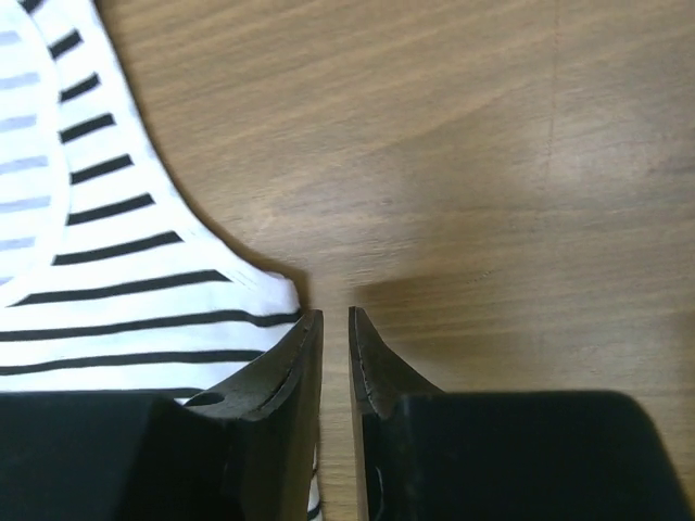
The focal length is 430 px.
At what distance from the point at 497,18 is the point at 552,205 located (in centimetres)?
6.2

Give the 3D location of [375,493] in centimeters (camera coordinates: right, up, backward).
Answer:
(0.4, -3.2, -6.0)

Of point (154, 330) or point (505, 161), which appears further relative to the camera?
point (154, 330)

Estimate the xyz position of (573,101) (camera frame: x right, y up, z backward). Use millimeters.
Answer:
(71, 51, -134)

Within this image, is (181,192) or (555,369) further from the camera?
(181,192)

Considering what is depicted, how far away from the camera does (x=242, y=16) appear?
156 mm

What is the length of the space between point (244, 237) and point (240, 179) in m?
0.023

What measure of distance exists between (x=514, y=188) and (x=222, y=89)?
11.4 cm

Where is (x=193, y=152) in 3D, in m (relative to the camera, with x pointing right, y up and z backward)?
(-0.063, 0.045, -0.172)

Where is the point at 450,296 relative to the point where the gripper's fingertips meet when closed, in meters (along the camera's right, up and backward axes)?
(0.042, 0.007, -0.007)

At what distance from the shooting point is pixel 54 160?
0.188 meters

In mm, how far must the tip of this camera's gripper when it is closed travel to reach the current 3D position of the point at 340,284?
21

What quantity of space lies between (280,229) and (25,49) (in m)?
0.136

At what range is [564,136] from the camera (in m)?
0.136

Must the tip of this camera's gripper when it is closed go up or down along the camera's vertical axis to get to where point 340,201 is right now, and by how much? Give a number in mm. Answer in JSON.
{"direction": "up", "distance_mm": 42}

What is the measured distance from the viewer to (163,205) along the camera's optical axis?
17.9 cm

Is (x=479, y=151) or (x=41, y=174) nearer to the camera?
(x=479, y=151)

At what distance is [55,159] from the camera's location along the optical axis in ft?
0.618

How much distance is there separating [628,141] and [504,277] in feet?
0.186

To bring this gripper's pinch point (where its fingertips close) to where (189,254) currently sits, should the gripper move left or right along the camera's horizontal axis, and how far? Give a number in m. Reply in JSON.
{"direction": "left", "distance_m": 0.062}

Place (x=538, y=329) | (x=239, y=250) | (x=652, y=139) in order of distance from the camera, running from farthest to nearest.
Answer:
1. (x=239, y=250)
2. (x=538, y=329)
3. (x=652, y=139)

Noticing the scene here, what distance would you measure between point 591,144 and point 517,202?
28 millimetres

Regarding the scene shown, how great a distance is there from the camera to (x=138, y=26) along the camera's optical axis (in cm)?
16.8

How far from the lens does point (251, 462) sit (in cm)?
5.3

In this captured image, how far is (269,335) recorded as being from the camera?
17.5cm

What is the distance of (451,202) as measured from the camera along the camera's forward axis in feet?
0.491

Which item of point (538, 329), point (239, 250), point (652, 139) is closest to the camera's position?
point (652, 139)
